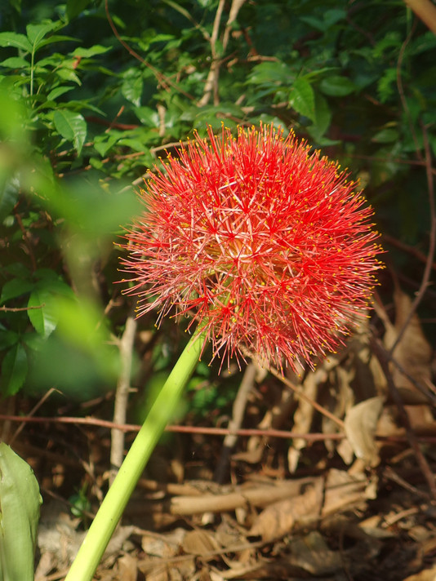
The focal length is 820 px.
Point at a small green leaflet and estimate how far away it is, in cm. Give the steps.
Position in the image: (71, 127)
Opposite edges: (60, 109), (82, 146)
Apparent span = sqrt((82 - 60)^2 + (146 - 109)^2) = 43 px
Real span ≈ 3.2 cm
Depth = focal length * real span / apparent span = 820 * 3.2 / 43 = 61.0 cm
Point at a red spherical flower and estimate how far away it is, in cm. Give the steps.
Position in the image: (255, 246)
Opposite edges: (143, 192), (368, 297)
Apparent span = sqrt((368 - 143)^2 + (297 - 192)^2) = 248 px
Real span ≈ 16.9 cm
Depth = focal length * real span / apparent span = 820 * 16.9 / 248 = 55.9 cm
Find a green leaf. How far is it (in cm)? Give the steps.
Position in the image: (42, 311)
Opposite edges: (39, 288), (46, 338)
Apparent span = sqrt((46 - 39)^2 + (338 - 288)^2) = 50 px
Real span ≈ 3.8 cm
Depth = focal length * real span / apparent span = 820 * 3.8 / 50 = 62.3 cm
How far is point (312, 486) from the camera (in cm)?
79.8
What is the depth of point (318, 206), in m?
0.56
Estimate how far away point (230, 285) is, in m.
0.55
